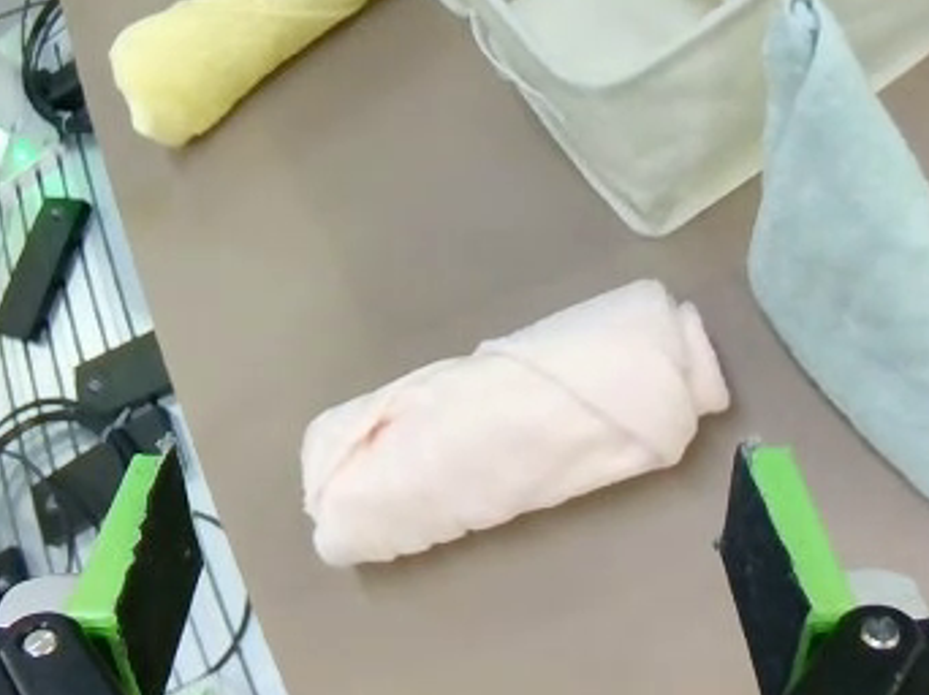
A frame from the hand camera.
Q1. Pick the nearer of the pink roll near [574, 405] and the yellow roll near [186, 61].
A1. pink roll

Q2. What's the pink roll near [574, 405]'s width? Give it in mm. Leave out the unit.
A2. 84

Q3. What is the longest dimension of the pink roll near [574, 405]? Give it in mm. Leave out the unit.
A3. 211

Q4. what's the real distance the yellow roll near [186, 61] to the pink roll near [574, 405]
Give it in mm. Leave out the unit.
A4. 383

